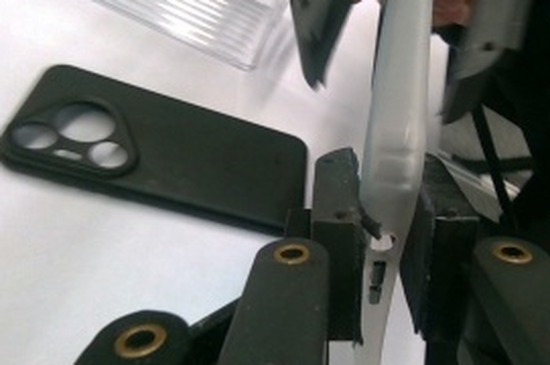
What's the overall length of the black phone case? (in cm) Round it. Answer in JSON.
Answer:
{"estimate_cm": 16}
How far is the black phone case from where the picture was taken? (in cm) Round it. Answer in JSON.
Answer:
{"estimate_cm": 25}
